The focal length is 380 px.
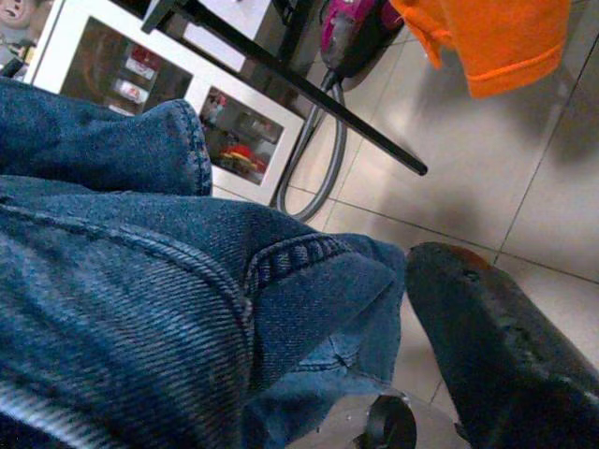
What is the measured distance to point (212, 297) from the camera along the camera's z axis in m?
0.07

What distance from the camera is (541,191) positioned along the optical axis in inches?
26.29

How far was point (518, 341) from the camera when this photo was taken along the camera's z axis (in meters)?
0.06

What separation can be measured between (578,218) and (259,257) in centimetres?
69.7

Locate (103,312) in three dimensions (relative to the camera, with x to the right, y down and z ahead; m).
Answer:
(-0.032, 0.015, 0.062)

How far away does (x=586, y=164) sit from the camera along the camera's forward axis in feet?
2.04

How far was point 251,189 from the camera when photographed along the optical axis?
134.7cm

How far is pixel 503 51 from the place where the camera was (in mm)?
244

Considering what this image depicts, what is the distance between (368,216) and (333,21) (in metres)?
0.63

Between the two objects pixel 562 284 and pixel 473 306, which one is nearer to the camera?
pixel 473 306

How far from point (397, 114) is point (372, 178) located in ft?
0.61

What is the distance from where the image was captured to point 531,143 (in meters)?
0.71

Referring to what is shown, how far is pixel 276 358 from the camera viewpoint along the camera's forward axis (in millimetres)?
91

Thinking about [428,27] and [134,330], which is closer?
[134,330]

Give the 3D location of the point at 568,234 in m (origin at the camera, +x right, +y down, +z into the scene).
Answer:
(0.446, 0.024, 0.613)

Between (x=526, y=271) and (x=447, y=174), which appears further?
(x=447, y=174)

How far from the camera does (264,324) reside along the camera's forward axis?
0.291 ft

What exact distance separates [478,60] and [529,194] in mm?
528

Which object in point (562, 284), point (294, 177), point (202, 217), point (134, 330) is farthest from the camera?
point (294, 177)

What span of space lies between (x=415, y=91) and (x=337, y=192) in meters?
0.35

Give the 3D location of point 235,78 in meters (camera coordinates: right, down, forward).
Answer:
(-0.200, -0.455, 1.209)

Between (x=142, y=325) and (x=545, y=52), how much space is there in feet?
0.95

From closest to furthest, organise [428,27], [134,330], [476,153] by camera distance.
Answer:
[134,330], [428,27], [476,153]
